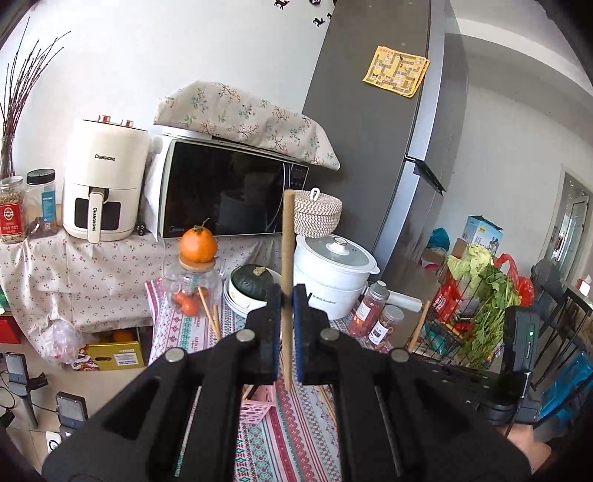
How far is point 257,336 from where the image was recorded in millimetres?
79

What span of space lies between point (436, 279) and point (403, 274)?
157.0cm

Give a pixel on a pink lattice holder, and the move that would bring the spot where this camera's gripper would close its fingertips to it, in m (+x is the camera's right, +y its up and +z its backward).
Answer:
(259, 408), offset (-0.036, -0.206, -0.113)

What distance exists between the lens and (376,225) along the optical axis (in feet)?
2.46

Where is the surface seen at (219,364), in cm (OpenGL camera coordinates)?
(-2.1, -4.1, -6.0)

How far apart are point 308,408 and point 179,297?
355mm

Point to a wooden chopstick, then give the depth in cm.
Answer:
(287, 230), 14.1 cm

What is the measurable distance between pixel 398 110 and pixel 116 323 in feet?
3.69

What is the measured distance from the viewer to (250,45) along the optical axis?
673 millimetres

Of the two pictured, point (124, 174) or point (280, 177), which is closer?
point (124, 174)

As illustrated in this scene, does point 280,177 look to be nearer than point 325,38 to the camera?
Yes

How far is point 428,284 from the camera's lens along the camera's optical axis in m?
1.93

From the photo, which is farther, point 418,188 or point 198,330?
point 418,188

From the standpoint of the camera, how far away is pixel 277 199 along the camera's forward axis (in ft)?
2.32

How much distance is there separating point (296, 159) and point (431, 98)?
0.53 meters

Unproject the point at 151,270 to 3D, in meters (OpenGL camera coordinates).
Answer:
(-0.372, -0.102, -0.543)

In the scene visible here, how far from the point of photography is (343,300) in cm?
55.2

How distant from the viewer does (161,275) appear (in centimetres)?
57.0

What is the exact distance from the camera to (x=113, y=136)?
14.38 inches
